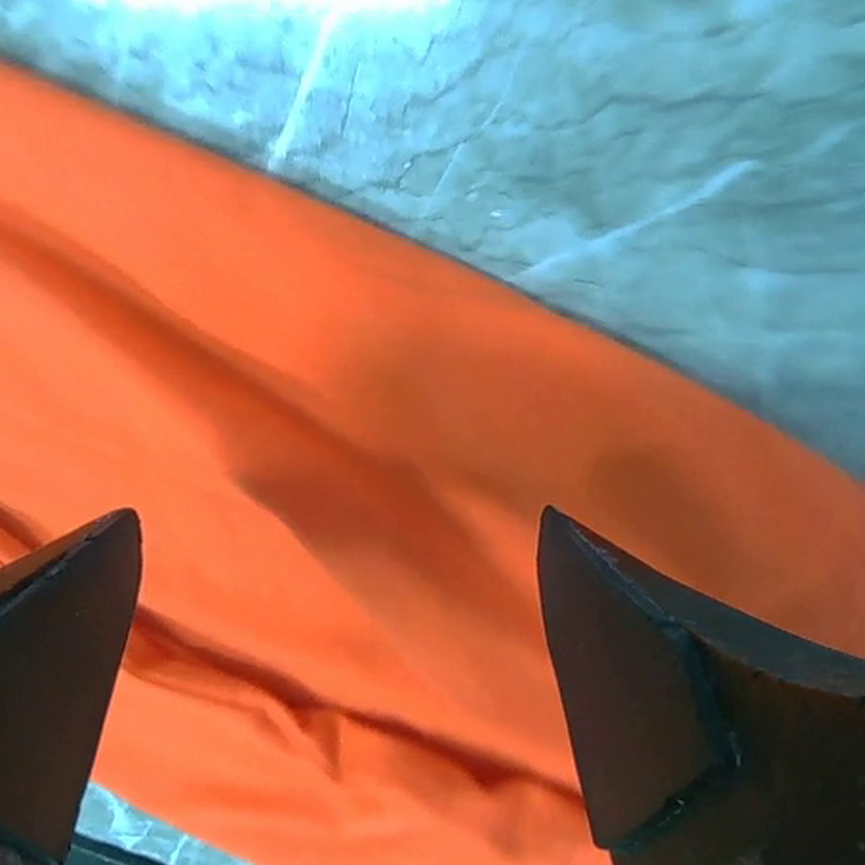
Measured left/right from the fingertips, the orange cloth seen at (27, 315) sits 0.08 m to the left.
To be level with the orange cloth, the gripper must still advance 0.07 m.
